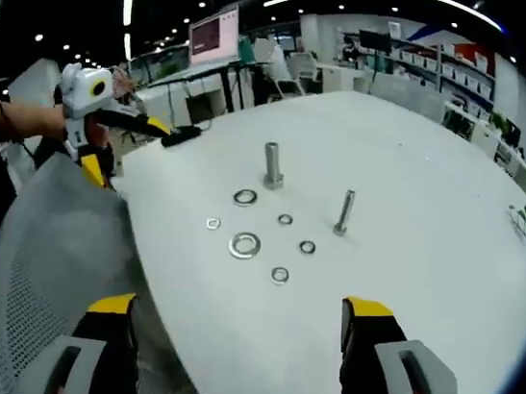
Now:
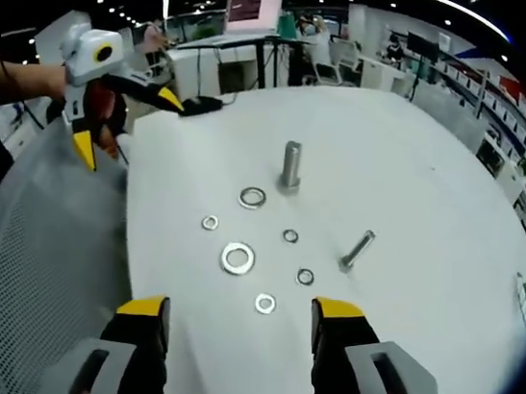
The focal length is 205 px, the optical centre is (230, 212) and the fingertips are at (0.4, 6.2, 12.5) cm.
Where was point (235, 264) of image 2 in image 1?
[243, 250]
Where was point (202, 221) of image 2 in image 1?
[206, 224]
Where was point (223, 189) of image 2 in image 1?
[218, 195]
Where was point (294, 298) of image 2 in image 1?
[302, 266]
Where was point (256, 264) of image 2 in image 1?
[261, 247]
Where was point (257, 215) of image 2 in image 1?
[252, 210]
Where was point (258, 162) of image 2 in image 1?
[243, 168]
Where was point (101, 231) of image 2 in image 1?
[108, 253]
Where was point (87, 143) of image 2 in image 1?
[94, 164]
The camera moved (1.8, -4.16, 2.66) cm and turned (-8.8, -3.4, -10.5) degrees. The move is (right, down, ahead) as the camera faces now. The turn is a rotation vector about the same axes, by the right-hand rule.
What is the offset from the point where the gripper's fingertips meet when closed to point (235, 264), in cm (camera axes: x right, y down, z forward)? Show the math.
In image 1: (243, 250)
Lens distortion: small
Without the rotation = (243, 250) rotated by (8.8, 3.4, 10.5) degrees = (251, 221)
Shift in y = 221 - 264 = -43 px
Pixels from centre = 221 - 212 = 9 px
Depth = (focal length · move down - pixels from centre · move ahead) / shift = (205 · (-4.16) - 9 · 2.66) / (-43) = (-852.8 - 23.94) / (-43) = -876.74 / (-43) = 20.4 cm
Right of the camera ≈ 0.4 cm
Down from the camera ≈ 5.3 cm
Offset = (right, down, depth) - fingertips = (0.4, 5.3, 20.4) - (0.4, 6.2, 12.5) = (0.0, -0.9, 7.9) cm
Between the fingers? no
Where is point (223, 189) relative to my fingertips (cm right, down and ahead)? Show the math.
In image 1: (218, 195)
Lens distortion: small
Without the rotation = (218, 195) rotated by (8.8, 3.4, 10.5) degrees = (236, 162)
Shift in y = 162 - 189 = -27 px
Pixels from centre = 162 - 212 = -50 px
Depth = (focal length · move down - pixels from centre · move ahead) / shift = (205 · (-4.16) - (-50) · 2.66) / (-27) = (-852.8 - (-133)) / (-27) = -719.8 / (-27) = 26.7 cm
Right of the camera = (x - centre x) · depth / focal length = (223 - 230) · 26.7 / 205 = -0.9 cm
Down from the camera = (y - centre y) · depth / focal length = (189 - 212) · 26.7 / 205 = -3.0 cm
Offset = (right, down, depth) - fingertips = (-0.9, -3.0, 26.7) - (0.4, 6.2, 12.5) = (-1.3, -9.2, 14.2) cm
Between the fingers? no
